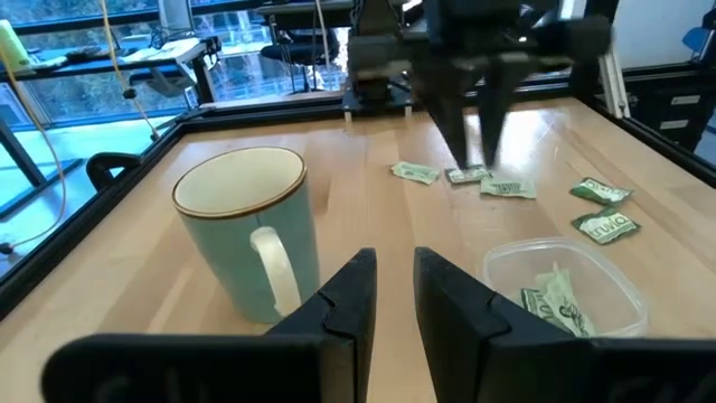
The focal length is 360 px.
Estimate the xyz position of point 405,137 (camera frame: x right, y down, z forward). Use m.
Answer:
(0.069, -0.107, 0.571)

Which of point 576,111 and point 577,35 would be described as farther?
point 576,111

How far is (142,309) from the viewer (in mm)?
322

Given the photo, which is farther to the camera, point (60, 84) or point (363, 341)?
point (60, 84)

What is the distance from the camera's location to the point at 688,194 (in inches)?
15.04

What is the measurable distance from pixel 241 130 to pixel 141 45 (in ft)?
6.135

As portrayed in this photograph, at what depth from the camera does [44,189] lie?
2.586 meters

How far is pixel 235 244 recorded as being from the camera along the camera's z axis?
0.769 feet

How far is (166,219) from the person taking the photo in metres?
0.441

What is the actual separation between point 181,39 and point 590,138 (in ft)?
7.321

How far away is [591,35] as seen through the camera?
248 mm

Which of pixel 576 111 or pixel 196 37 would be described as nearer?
pixel 576 111

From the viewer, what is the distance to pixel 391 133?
58.5cm

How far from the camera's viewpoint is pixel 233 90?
3140 millimetres

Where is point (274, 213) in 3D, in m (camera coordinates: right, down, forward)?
(-0.056, 0.005, 0.234)

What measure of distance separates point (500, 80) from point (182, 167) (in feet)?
1.590

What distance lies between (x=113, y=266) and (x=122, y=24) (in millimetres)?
3768

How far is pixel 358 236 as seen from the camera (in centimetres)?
37.7

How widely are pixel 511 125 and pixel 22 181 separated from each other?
135.48 inches

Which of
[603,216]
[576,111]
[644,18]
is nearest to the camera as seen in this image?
[603,216]

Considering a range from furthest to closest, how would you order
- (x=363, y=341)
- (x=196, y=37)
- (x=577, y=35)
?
1. (x=196, y=37)
2. (x=577, y=35)
3. (x=363, y=341)

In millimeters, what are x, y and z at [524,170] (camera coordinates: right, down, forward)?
(204, -43, 453)

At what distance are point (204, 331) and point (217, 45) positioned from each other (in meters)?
2.263
